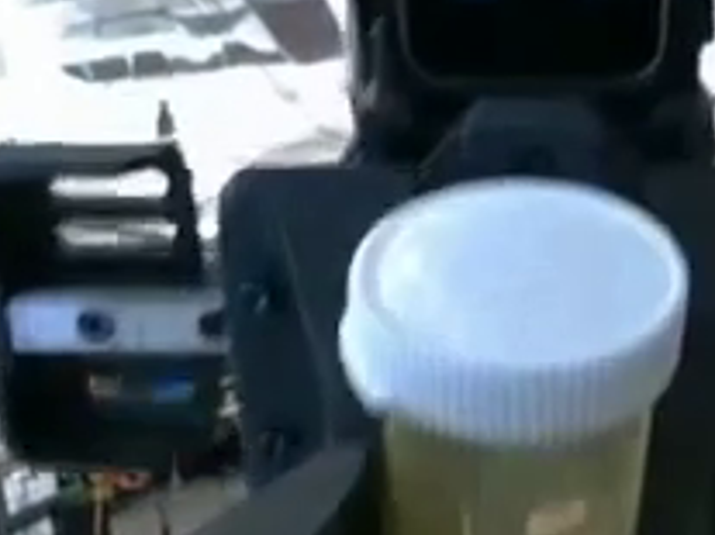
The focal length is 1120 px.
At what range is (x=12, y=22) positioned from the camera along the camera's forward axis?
5.04 meters

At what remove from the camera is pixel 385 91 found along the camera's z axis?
0.19m

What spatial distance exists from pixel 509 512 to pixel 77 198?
129mm

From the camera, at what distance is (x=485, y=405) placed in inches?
3.56

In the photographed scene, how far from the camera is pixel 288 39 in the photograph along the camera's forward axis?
511.0 cm

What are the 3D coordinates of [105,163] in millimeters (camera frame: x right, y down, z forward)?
(-44, -18, 206)

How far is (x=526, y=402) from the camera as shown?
9.0 centimetres

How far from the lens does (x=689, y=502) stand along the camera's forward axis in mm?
131

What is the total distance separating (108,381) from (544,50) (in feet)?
0.32

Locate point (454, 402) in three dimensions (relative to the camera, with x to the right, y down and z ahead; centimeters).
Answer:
(0.8, 1.1, 9.1)

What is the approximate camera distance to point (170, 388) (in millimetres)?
210

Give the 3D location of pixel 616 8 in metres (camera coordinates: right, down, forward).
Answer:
(0.043, -0.043, 0.182)

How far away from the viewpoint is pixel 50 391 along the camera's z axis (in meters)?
0.21

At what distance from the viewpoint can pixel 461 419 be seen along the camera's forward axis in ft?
0.30
